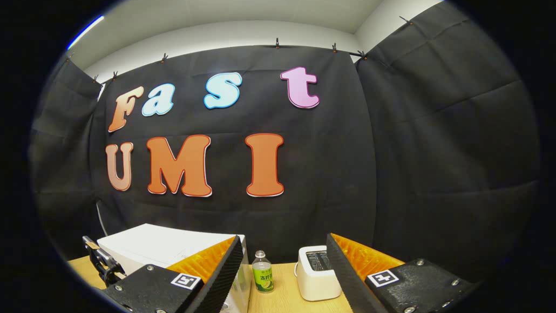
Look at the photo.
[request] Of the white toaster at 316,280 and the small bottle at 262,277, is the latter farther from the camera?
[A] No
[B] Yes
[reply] B
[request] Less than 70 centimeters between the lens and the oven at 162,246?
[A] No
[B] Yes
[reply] B
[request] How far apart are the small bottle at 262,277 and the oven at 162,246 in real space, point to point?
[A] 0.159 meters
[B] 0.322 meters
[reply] B
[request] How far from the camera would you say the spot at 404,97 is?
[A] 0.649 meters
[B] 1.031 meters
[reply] A
